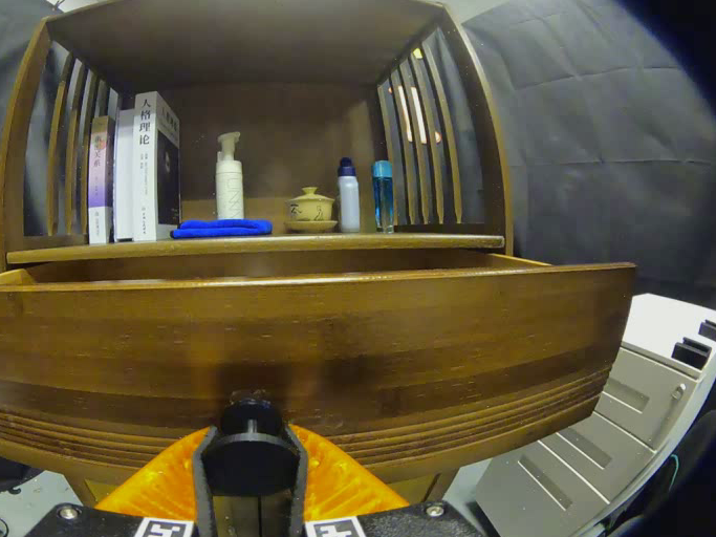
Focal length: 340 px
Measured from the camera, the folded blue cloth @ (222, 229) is 45.2 centimetres away.
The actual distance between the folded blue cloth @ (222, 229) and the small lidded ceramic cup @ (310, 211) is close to 14.1 centimetres.
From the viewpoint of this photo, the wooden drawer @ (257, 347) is 13.9 centimetres away.
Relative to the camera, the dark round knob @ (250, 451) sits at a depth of 10.6 centimetres.
